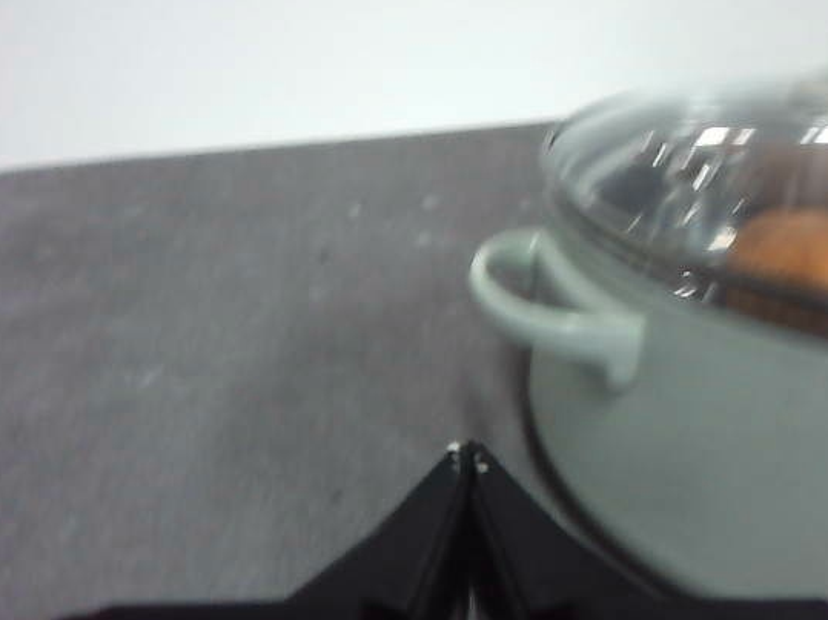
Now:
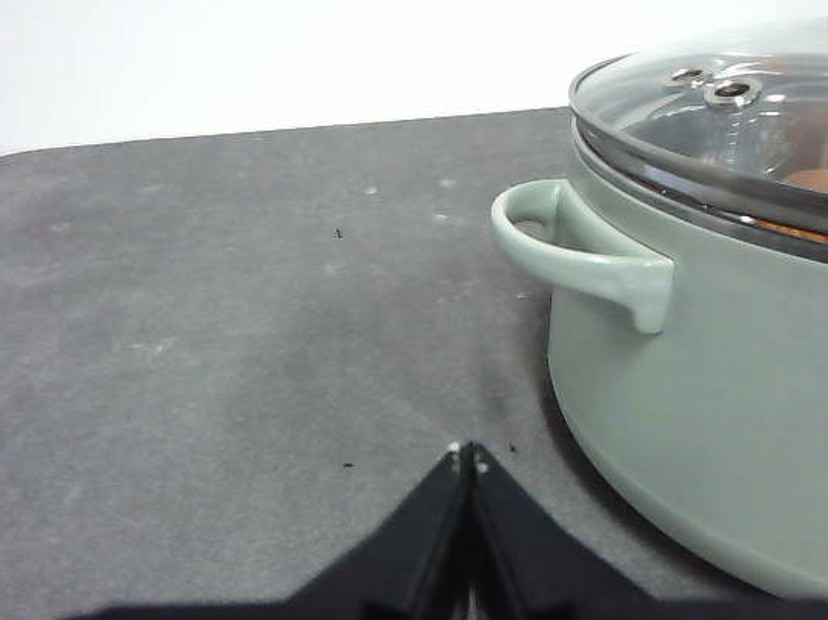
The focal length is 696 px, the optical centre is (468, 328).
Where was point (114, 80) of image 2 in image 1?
[96, 97]
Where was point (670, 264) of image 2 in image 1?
[636, 330]
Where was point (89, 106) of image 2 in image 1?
[72, 123]
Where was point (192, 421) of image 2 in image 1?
[184, 452]
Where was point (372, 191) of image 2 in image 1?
[356, 211]
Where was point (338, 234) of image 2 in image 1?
[323, 257]
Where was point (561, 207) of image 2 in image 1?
[537, 261]
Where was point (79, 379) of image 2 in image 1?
[70, 410]
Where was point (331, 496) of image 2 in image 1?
[320, 528]
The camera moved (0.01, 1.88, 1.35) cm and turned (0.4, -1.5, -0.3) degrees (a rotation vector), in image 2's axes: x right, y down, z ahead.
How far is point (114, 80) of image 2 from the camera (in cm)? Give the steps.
Same point in image 1: (96, 97)
Lens distortion: small
Corrected for the turn = (96, 97) rotated by (-0.4, 1.5, 0.3) degrees = (121, 104)
Shift in y = 104 - 80 = 24 px
Pixels from centre = 104 - 328 = -224 px
Depth = (focal length * move down - pixels from centre * move ahead) / shift = (696 * 1.88 - (-224) * 1.35) / 24 = (1308.48 - (-302.4)) / 24 = 1610.88 / 24 = 67.1 cm
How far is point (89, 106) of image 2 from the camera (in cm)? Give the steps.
Same point in image 1: (72, 123)
Lens distortion: small
Corrected for the turn = (72, 123) rotated by (-0.4, 1.5, 0.3) degrees = (98, 129)
Shift in y = 129 - 106 = 23 px
Pixels from centre = 129 - 328 = -199 px
Depth = (focal length * move down - pixels from centre * move ahead) / shift = (696 * 1.88 - (-199) * 1.35) / 23 = (1308.48 - (-268.65)) / 23 = 1577.13 / 23 = 68.6 cm
